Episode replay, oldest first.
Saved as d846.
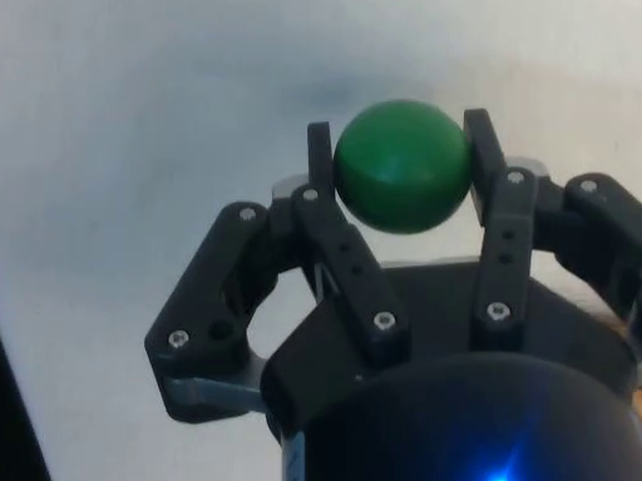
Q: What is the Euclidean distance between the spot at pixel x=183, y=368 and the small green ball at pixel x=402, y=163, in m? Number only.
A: 0.08
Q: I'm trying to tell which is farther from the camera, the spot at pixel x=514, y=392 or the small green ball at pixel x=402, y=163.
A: small green ball at pixel x=402, y=163
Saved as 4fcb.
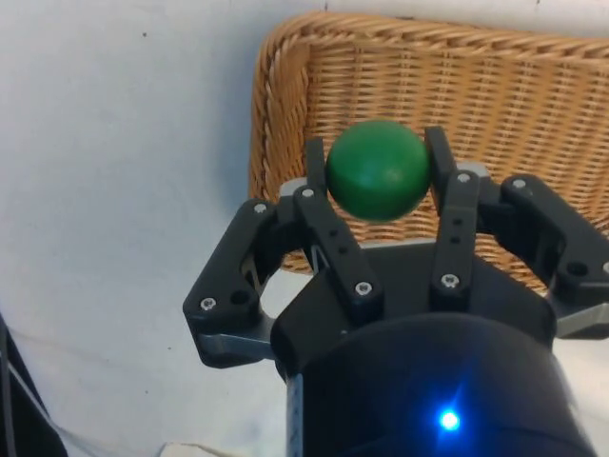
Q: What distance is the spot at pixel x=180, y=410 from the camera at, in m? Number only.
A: 0.66
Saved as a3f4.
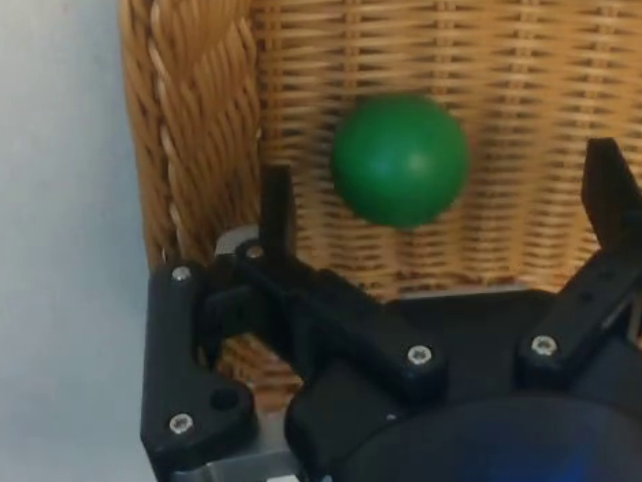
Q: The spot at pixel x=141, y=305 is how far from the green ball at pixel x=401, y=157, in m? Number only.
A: 0.15
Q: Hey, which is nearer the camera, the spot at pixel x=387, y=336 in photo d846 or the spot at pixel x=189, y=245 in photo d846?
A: spot at pixel x=387, y=336 in photo d846
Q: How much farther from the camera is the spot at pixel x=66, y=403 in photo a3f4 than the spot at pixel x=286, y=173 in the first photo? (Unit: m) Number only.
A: 0.07
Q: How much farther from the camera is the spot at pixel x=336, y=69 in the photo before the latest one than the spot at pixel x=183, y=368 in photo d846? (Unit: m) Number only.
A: 0.21
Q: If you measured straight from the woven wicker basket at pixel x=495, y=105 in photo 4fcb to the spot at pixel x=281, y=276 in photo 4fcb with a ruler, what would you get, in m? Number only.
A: 0.22
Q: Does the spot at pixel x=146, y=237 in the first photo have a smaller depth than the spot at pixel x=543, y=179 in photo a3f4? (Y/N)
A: N
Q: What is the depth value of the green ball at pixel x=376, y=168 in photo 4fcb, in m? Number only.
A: 0.19
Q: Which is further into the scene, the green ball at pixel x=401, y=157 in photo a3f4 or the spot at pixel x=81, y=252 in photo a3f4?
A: spot at pixel x=81, y=252 in photo a3f4
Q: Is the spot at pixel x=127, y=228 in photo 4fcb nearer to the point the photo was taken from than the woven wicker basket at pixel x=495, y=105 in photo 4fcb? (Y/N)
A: N
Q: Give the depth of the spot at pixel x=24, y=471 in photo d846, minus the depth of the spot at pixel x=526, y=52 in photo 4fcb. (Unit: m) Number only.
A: 0.27
